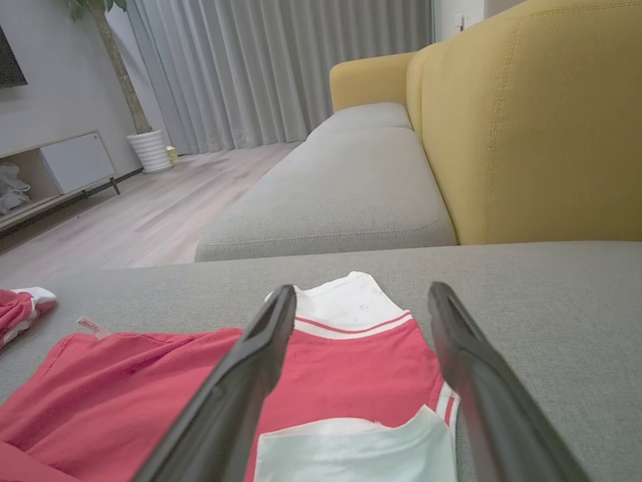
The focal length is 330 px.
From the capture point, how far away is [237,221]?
29.86 inches

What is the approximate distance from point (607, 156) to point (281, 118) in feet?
12.273

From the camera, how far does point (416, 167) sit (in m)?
0.922

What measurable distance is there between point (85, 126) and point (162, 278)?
3258 millimetres

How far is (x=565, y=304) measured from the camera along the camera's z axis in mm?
300

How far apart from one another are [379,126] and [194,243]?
1.070 m

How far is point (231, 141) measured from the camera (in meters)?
4.109

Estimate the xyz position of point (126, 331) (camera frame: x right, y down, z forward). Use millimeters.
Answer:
(-225, 105, 398)

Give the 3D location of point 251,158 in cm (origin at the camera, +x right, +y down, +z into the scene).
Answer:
(-66.7, -80.2, 339.1)

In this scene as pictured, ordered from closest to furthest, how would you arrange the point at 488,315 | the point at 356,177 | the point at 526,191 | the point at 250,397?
the point at 250,397 < the point at 488,315 < the point at 526,191 < the point at 356,177

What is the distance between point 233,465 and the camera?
0.061 metres

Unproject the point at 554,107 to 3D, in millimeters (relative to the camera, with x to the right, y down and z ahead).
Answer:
(327, -189, 439)

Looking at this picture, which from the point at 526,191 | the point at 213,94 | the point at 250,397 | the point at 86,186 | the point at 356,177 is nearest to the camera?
the point at 250,397

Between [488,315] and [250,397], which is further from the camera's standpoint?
[488,315]

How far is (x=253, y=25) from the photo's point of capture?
351.2cm

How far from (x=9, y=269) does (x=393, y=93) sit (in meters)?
2.688

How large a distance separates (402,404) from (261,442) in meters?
0.101

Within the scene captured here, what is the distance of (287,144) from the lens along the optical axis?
382.9cm

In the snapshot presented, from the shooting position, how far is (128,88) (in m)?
3.274

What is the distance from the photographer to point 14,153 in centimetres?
217.3

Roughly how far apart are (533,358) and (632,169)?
1.341ft

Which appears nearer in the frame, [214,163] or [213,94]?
[214,163]

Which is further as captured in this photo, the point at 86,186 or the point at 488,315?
the point at 86,186
